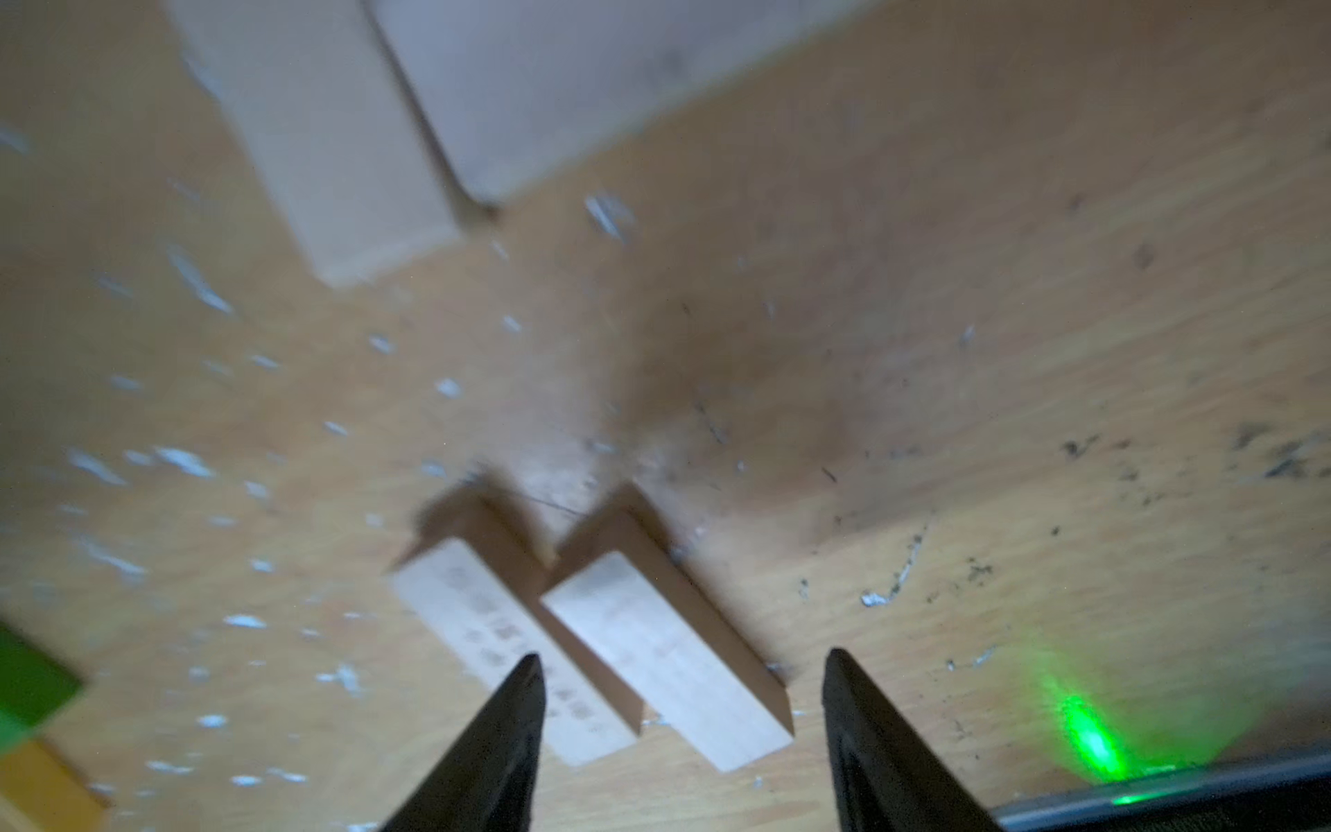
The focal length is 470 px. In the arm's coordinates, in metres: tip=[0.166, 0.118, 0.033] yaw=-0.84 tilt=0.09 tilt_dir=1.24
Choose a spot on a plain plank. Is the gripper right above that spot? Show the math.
Plain plank: pixel (670, 669)
Where the gripper would land: (673, 633)
Gap right in the image: about -0.001 m
Gap up in the image: about -0.010 m
Image right, in the arm's axes = (cos(yaw), sin(yaw)) = (cos(-0.84), sin(-0.84)) = (0.667, -0.745)
Image up, in the arm's axes = (-sin(yaw), cos(yaw)) = (0.745, 0.667)
Move = gap right * image right + gap up * image up = -0.001 * (0.667, -0.745) + (-0.010) * (0.745, 0.667) = (-0.008, -0.006) m
Target = tip + move = (0.166, 0.118) + (-0.008, -0.006) = (0.158, 0.112) m
Length of the move = sqrt((-0.008)^2 + (-0.006)^2) = 0.010 m
Lined up (within 0.02 m)? 0.010 < 0.02, so yes
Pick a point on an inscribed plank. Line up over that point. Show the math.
Inscribed plank: pixel (489, 635)
Where the gripper would land: (673, 633)
Gap right in the image: about -0.044 m
Gap up in the image: about -0.004 m
Image right, in the arm's axes = (cos(yaw), sin(yaw)) = (cos(-0.84), sin(-0.84)) = (0.667, -0.745)
Image up, in the arm's axes = (-sin(yaw), cos(yaw)) = (0.745, 0.667)
Move = gap right * image right + gap up * image up = -0.044 * (0.667, -0.745) + (-0.004) * (0.745, 0.667) = (-0.032, 0.030) m
Target = tip + move = (0.166, 0.118) + (-0.032, 0.030) = (0.134, 0.148) m
Length of the move = sqrt((-0.032)^2 + 0.030^2) = 0.044 m
Already lined up (within 0.02 m)? 0.044 >= 0.02, so no
